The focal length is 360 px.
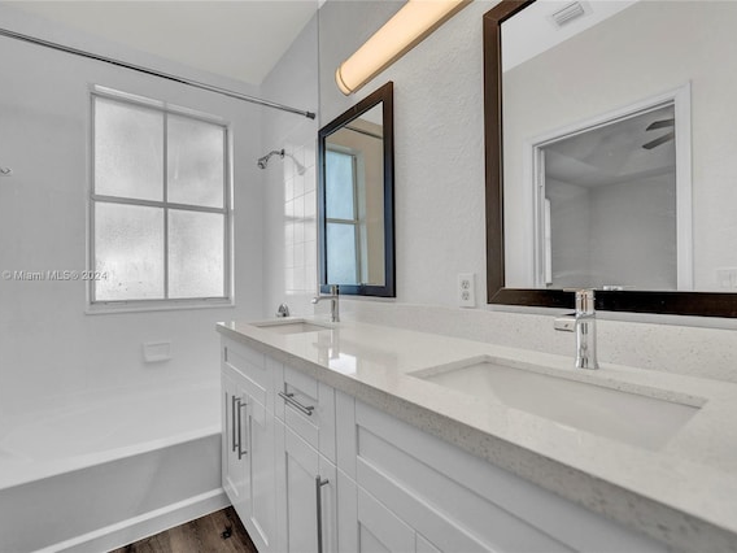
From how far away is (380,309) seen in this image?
1.50 meters

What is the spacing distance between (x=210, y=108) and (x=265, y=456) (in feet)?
7.93

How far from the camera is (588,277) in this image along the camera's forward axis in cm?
91

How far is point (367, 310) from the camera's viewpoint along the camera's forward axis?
159cm

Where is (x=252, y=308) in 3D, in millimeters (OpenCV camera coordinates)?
(-903, 246, 2752)

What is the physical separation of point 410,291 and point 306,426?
688mm

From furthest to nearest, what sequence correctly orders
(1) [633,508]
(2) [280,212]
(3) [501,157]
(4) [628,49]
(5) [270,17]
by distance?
1. (2) [280,212]
2. (5) [270,17]
3. (3) [501,157]
4. (4) [628,49]
5. (1) [633,508]

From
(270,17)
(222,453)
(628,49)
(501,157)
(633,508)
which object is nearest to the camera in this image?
(633,508)

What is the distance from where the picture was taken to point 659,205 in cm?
79

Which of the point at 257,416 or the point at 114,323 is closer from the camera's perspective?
the point at 257,416

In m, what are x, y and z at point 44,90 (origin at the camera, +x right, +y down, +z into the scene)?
(-1.87, -1.07, 2.01)

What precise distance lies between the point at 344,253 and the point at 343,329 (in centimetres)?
48

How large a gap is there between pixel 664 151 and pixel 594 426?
1.92ft

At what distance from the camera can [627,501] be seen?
0.35 meters

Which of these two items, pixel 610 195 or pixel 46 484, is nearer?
pixel 610 195

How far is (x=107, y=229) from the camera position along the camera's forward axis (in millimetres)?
2249

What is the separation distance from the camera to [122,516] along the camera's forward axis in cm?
143

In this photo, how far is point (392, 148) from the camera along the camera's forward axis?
147 centimetres

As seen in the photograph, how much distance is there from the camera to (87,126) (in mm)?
2148

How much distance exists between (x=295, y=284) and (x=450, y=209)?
1342mm

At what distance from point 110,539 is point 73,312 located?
1.31m

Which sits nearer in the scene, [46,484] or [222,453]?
[46,484]

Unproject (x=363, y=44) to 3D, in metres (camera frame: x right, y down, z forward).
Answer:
(-0.02, -0.99, 1.54)
